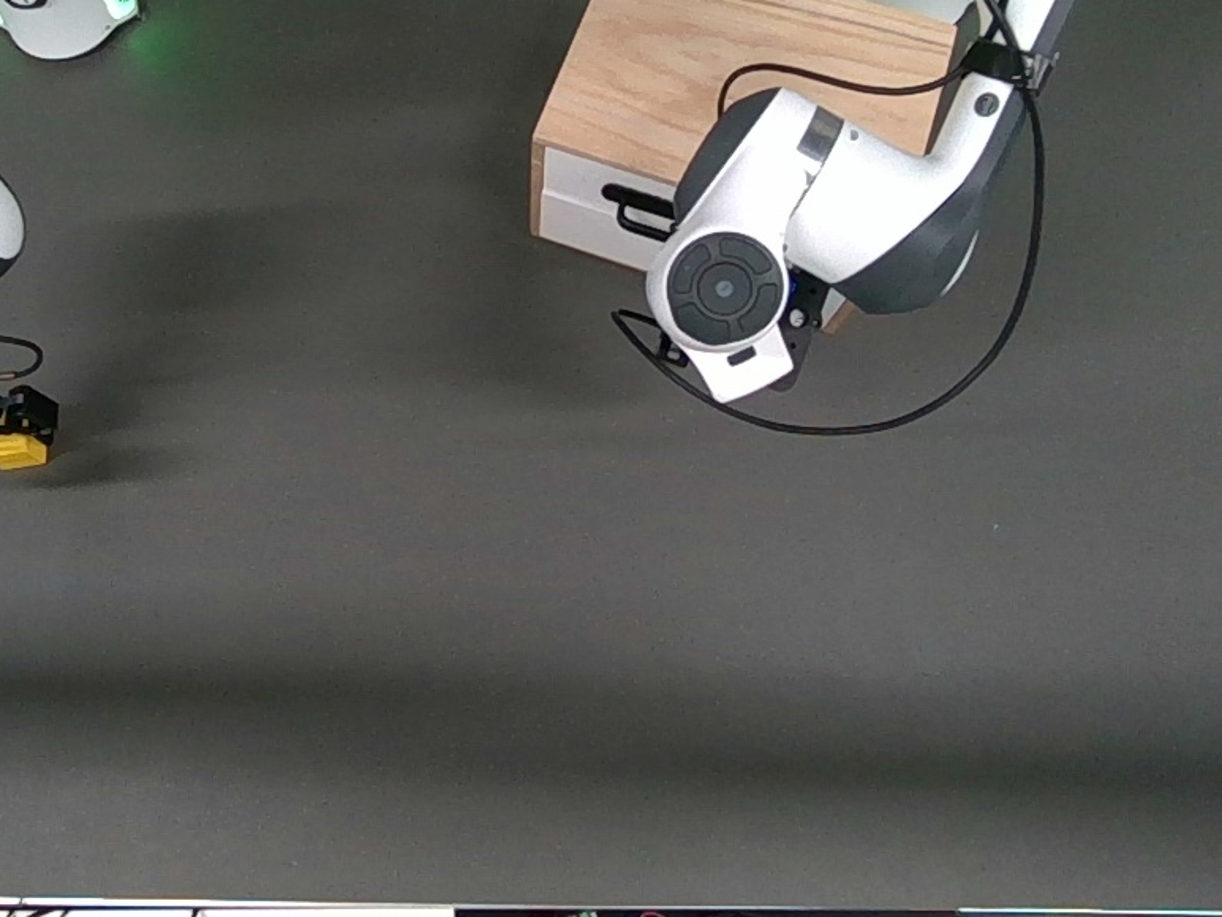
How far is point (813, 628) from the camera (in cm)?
99.8
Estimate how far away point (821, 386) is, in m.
1.078
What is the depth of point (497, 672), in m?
1.000
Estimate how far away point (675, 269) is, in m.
0.616
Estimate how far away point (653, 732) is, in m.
0.972
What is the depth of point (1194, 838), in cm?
91.9
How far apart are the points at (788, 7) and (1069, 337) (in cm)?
46.5
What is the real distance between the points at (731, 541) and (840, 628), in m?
0.128
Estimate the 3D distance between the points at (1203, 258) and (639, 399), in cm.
63.1
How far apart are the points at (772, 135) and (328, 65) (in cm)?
73.8
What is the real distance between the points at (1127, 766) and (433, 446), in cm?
70.8
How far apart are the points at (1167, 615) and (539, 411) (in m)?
0.629
